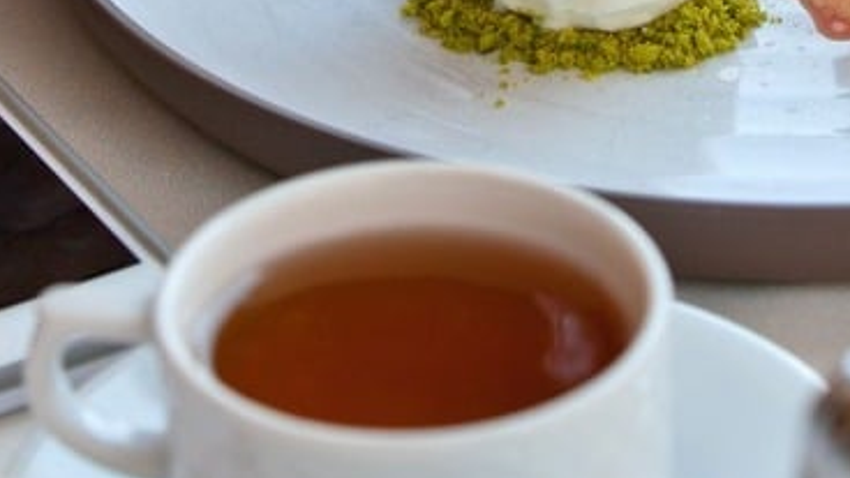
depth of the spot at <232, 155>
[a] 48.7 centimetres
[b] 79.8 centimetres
b
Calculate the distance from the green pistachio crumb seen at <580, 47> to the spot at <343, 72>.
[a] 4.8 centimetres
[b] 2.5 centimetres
a
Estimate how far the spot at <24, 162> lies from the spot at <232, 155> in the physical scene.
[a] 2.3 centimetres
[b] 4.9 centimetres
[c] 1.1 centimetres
b
